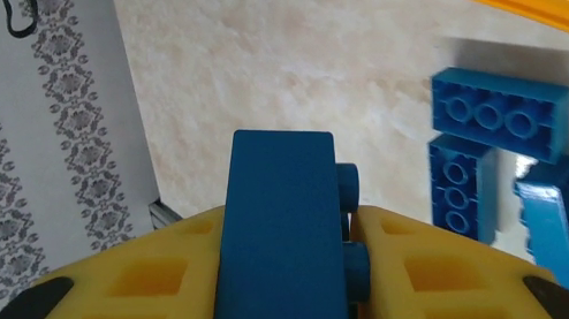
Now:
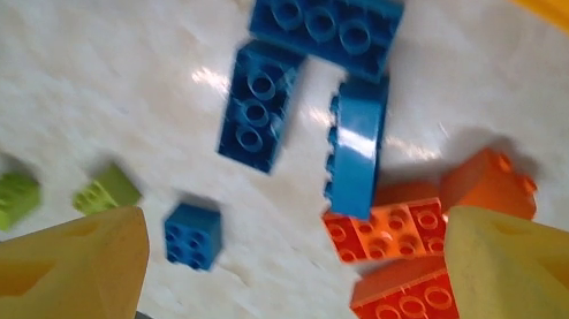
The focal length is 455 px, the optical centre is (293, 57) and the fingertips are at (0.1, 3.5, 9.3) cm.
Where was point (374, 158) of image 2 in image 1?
out of view
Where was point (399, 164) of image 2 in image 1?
out of view
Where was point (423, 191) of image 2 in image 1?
out of view
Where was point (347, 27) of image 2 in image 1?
[511, 116]
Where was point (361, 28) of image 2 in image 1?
[528, 115]
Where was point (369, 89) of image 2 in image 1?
[550, 171]
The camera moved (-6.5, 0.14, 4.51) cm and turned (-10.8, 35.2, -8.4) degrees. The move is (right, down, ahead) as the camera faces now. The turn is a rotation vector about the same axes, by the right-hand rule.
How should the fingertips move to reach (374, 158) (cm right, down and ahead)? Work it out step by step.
Match in image 1: out of view, so can't triangulate
Estimated depth ≈ 20.4 cm
Right of the camera = (x − centre x) × depth ÷ focal length = (374 − 293) × 20.4 ÷ 455 = 3.6 cm
Down from the camera = (y − centre y) × depth ÷ focal length = (158 − 57) × 20.4 ÷ 455 = 4.5 cm
From the fingertips = (right, down, depth) − fingertips = (3.6, 4.5, 20.4) − (0.1, 3.5, 9.3) = (3.5, 1.0, 11.1) cm
Is that point where the fingertips would close? no
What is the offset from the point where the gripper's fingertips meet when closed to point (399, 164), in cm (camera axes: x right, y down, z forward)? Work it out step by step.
Match in image 1: out of view, so can't triangulate
Estimated depth ≈ 23.7 cm
Right of the camera = (x − centre x) × depth ÷ focal length = (399 − 293) × 23.7 ÷ 455 = 5.5 cm
Down from the camera = (y − centre y) × depth ÷ focal length = (164 − 57) × 23.7 ÷ 455 = 5.6 cm
From the fingertips = (right, down, depth) − fingertips = (5.5, 5.6, 23.7) − (0.1, 3.5, 9.3) = (5.4, 2.1, 14.4) cm
Is that point where the fingertips would close? no
